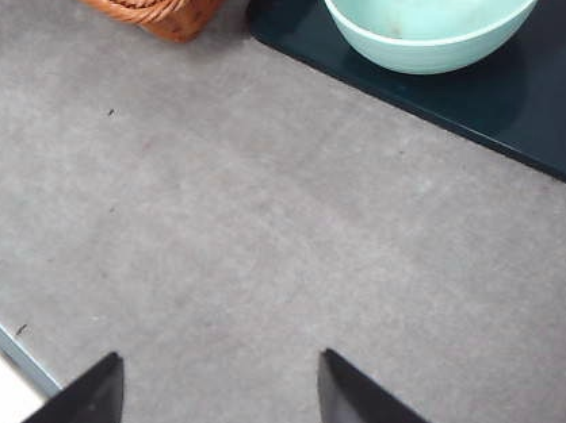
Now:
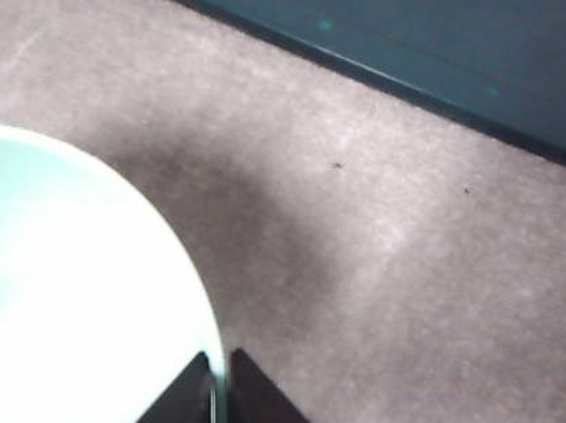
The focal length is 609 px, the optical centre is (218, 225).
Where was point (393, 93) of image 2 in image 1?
[431, 120]
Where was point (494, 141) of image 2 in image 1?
[478, 144]
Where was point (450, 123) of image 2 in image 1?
[457, 135]
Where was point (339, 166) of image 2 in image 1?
[401, 151]
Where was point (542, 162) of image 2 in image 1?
[500, 154]
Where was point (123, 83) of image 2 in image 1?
[296, 108]
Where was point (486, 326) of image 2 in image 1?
[465, 223]
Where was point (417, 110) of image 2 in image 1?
[442, 128]
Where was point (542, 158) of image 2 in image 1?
[500, 152]
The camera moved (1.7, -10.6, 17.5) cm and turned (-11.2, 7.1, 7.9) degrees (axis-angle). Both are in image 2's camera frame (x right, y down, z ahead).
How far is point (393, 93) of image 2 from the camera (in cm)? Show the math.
Match in image 1: (431, 120)
Lens distortion: small
With the camera's turn undone = (431, 120) rotated by (11.2, -7.1, -7.9) degrees = (334, -27)
Shift in y = -27 - 93 = -120 px
Pixels from centre = -27 - 225 = -252 px
Depth = (focal length * move down - pixels from centre * move ahead) / shift = (609 * (-10.6) - (-252) * 17.5) / (-120) = (-6455.4 - (-4410)) / (-120) = -2045.4 / (-120) = 17.0 cm
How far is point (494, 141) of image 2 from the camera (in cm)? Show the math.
Match in image 1: (478, 144)
Lens distortion: small
With the camera's turn undone = (478, 144) rotated by (11.2, -7.1, -7.9) degrees = (382, -6)
Shift in y = -6 - 141 = -147 px
Pixels from centre = -6 - 225 = -231 px
Depth = (focal length * move down - pixels from centre * move ahead) / shift = (609 * (-10.6) - (-231) * 17.5) / (-147) = (-6455.4 - (-4042.5)) / (-147) = -2412.9 / (-147) = 16.4 cm
